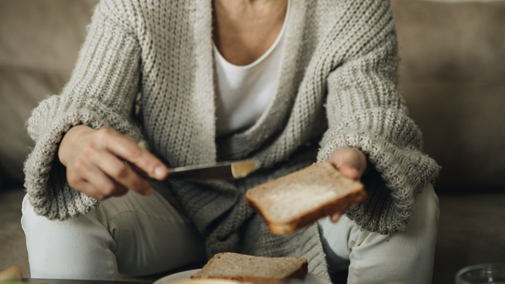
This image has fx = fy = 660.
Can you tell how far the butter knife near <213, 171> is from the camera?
about 68.9 centimeters

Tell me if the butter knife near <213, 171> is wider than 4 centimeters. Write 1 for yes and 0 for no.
0

